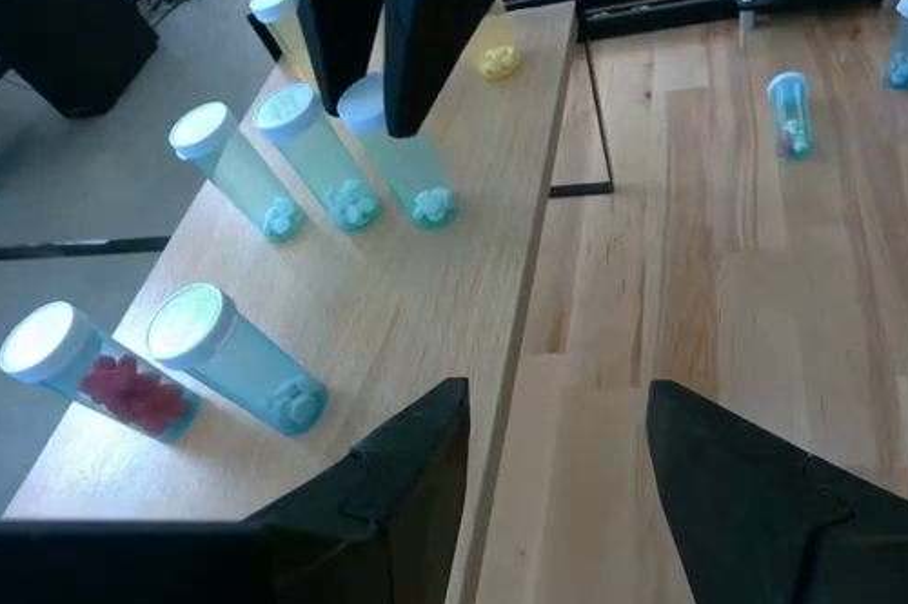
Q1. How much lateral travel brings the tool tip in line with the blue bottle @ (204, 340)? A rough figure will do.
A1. left by 0.10 m

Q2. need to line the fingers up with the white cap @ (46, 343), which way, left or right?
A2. left

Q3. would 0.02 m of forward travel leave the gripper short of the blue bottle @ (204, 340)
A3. yes

